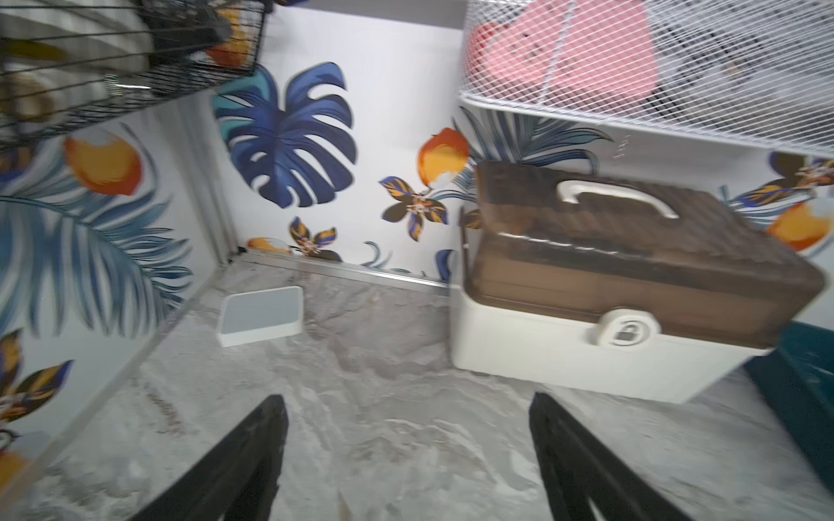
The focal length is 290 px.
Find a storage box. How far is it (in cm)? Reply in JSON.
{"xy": [621, 288], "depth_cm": 26.8}
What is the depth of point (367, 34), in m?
0.363
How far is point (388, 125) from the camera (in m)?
0.421
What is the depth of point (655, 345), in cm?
29.8
